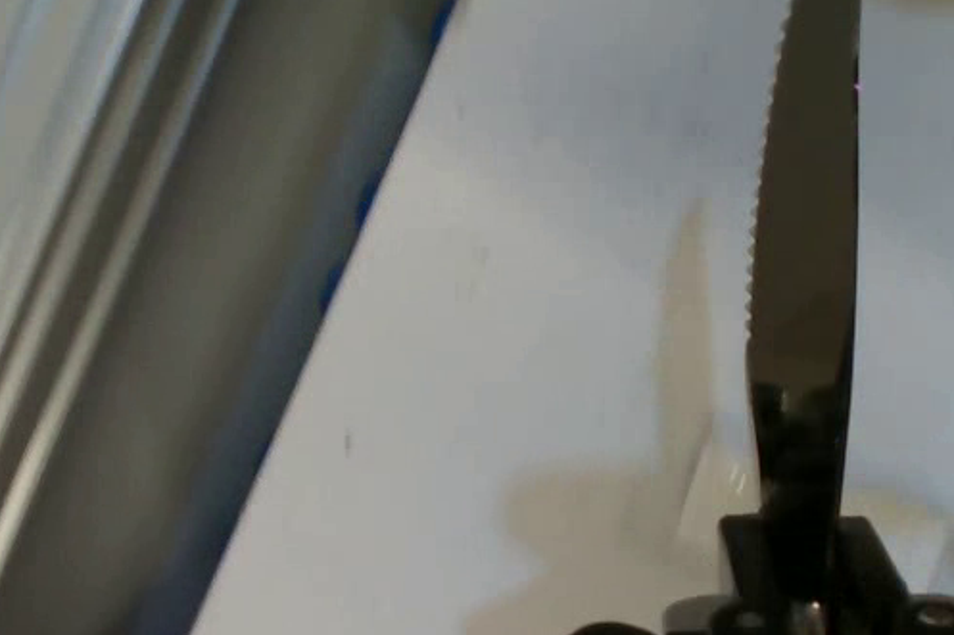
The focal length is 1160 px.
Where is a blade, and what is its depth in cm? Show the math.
Position in the image: (801, 344)
Endpoints: (757, 211), (855, 217)
Span in the image = √((855 − 757)² + (217 − 211)²) = 98 px
True span ≈ 1.4 cm
Distance from the camera = focal length × true span / span in the image = 1160 × 1.4 / 98 = 16.6 cm
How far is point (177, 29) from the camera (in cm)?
35.2
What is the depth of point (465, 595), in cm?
37.3
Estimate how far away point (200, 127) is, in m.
0.374
